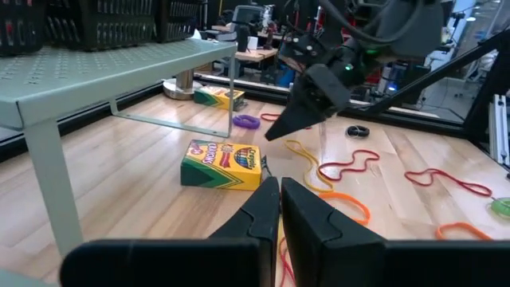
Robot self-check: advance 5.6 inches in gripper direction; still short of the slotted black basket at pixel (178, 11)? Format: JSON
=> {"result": true}
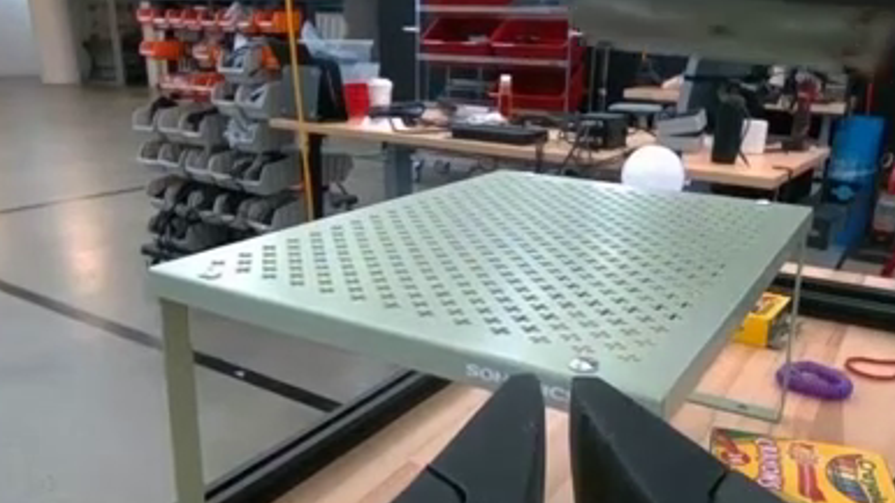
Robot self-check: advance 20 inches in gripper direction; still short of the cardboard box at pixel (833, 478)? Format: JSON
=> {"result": false}
